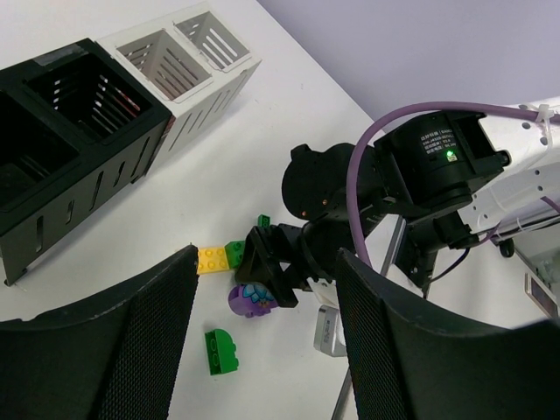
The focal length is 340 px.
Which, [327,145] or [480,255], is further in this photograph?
[480,255]

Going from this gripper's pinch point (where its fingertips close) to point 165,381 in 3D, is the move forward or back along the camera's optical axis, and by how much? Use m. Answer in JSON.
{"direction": "back", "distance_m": 0.039}

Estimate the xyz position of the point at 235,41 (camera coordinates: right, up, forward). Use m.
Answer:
(-0.058, 0.231, 0.461)

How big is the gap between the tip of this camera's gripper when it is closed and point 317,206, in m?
0.124

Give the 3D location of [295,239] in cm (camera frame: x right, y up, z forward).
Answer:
(1.8, -2.9, 37.2)

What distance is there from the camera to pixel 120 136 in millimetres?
303

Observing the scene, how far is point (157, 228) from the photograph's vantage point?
424 mm

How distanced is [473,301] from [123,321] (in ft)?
2.752

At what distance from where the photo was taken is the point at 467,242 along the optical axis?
597 mm

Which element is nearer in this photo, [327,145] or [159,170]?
[159,170]

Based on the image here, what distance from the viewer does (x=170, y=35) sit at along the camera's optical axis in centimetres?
39.1

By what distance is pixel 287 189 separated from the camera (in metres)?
0.287

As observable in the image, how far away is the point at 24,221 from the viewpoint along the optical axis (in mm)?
239

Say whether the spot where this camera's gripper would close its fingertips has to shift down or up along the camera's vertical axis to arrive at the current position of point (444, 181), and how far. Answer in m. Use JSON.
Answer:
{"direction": "up", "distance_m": 0.042}

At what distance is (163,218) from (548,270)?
3.579ft

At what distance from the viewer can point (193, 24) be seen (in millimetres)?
442

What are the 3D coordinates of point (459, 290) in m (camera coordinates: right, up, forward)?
(0.395, -0.170, 0.741)

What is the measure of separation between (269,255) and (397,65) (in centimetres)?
63.8

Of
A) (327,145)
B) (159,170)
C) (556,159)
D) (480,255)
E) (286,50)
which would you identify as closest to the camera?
(556,159)

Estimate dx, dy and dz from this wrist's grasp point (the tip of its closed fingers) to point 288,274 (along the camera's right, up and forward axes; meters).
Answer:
(0.016, -0.047, 0.210)

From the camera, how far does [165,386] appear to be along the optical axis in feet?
0.364

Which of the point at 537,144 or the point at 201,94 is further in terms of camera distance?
the point at 201,94

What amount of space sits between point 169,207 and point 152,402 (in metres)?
0.366

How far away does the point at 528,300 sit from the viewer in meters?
0.900

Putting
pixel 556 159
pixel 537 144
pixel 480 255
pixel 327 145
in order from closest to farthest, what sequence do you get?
pixel 537 144 → pixel 556 159 → pixel 327 145 → pixel 480 255

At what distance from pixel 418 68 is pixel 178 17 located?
571 mm

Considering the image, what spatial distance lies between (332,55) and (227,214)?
0.551 metres
